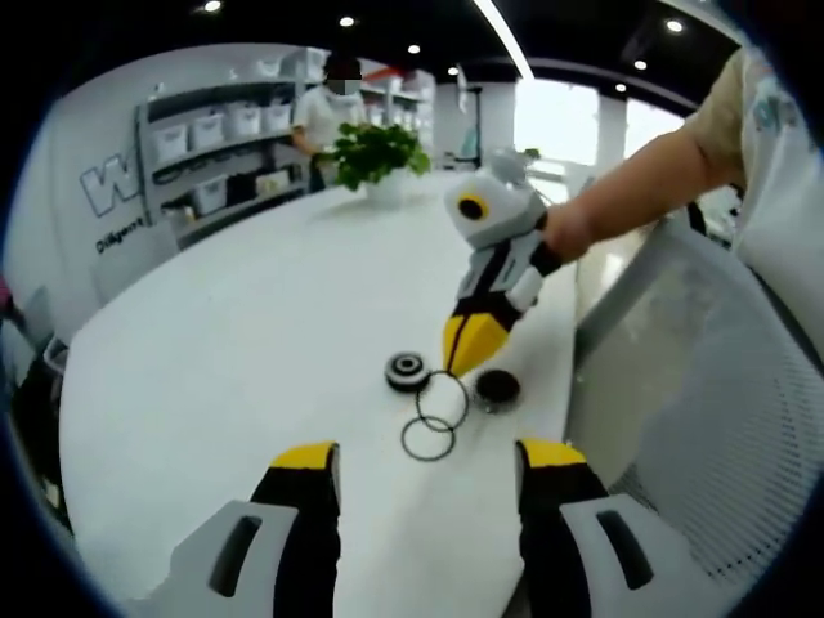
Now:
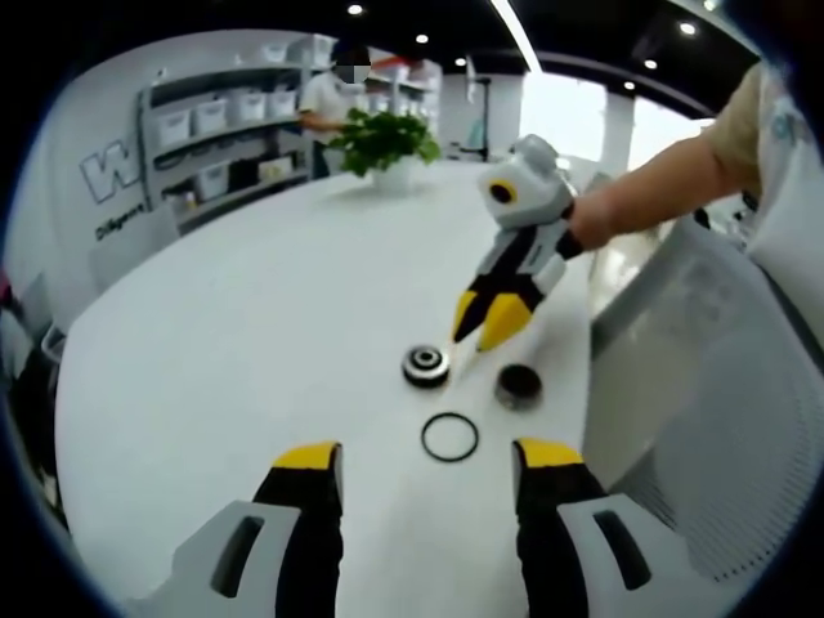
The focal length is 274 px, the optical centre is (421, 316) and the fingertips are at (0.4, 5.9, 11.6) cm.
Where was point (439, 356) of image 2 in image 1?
[420, 362]
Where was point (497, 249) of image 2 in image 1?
[475, 270]
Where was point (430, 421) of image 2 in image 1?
[409, 424]
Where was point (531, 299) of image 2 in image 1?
[506, 317]
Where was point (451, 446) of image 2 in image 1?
[428, 447]
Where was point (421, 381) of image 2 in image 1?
[402, 386]
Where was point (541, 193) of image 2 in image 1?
[512, 205]
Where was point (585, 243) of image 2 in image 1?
[562, 253]
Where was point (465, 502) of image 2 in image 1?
[442, 500]
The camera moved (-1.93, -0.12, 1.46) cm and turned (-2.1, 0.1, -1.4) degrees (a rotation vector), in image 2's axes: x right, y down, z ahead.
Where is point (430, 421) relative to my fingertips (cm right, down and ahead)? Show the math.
Match in image 1: (409, 424)
Lens distortion: small
With the camera's turn undone = (409, 424) rotated by (2.1, -0.1, 1.4) degrees = (406, 412)
Shift in x = 406 - 430 = -24 px
Pixels from centre = 406 - 421 = -15 px
Depth = (focal length · move right - pixels from centre · move ahead) / shift = (274 · (-1.93) - (-15) · 1.46) / (-24) = (-528.82 - (-21.9)) / (-24) = -506.92 / (-24) = 21.1 cm
Right of the camera ≈ 0.8 cm
Down from the camera ≈ 8.6 cm
Offset = (right, down, depth) - fingertips = (0.8, 8.6, 21.1) - (0.4, 5.9, 11.6) = (0.4, 2.7, 9.5) cm
Between the fingers? no
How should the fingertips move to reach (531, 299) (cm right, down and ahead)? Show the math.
Match in image 1: (506, 317)
Lens distortion: too large to triangulate
Depth by eye ≈ 20.0 cm
Right of the camera ≈ 8.5 cm
Down from the camera ≈ -1.3 cm
Offset = (right, down, depth) - fingertips = (8.5, -1.3, 20.0) - (0.4, 5.9, 11.6) = (8.1, -7.2, 8.4) cm
Between the fingers? no
